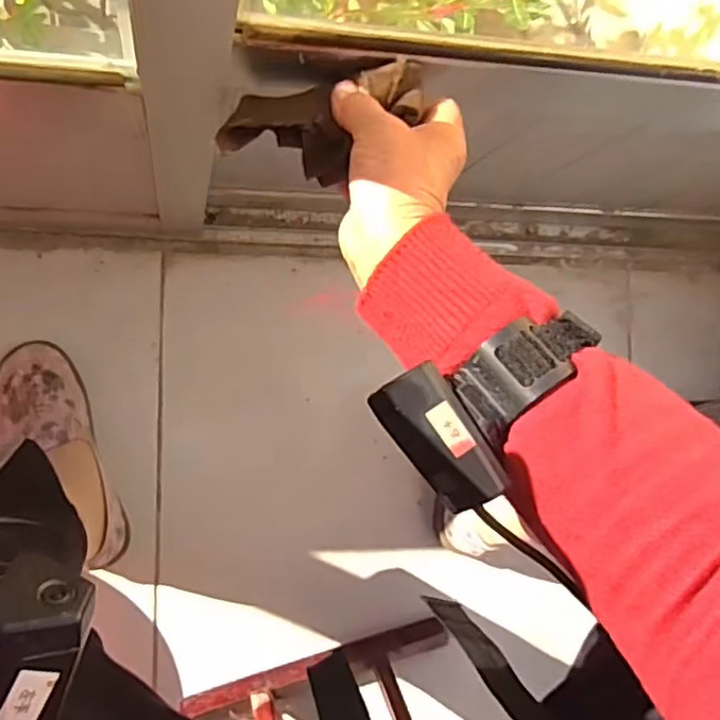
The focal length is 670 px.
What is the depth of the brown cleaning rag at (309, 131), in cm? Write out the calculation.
Endpoints: (220, 152), (427, 104)
Real size ≈ 13.1 cm
Size in pixels = √((427 − 220)² + (152 − 104)²) = 212 px
Distance from the camera = focal length × real size / size in pixels = 670 × 13.1 / 212 = 41.4 cm
